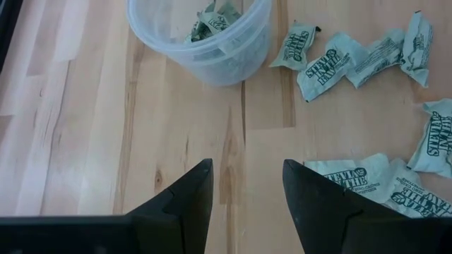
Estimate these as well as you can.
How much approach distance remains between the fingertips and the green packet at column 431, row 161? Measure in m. 0.041
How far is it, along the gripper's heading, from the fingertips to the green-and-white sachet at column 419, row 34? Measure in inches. 3.5
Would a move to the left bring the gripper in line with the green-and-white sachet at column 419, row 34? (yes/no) No.
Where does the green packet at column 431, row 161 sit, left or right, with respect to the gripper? right
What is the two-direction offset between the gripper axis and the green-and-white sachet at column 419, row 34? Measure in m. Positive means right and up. (0.133, 0.065)
